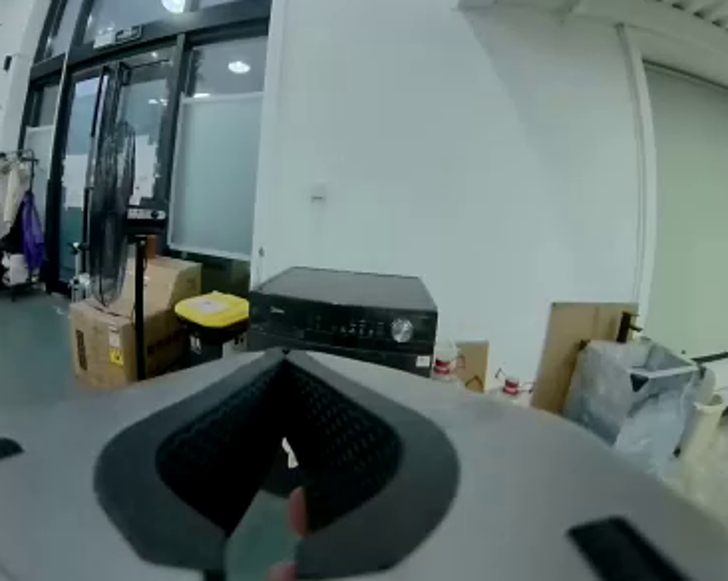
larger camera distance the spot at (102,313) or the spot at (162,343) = The spot at (162,343)
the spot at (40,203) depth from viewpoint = 2.01 meters
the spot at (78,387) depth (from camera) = 1.30 meters
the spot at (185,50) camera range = 1.65 meters
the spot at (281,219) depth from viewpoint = 1.63 meters
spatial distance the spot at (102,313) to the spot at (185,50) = 2.20 meters
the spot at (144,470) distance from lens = 0.05 meters
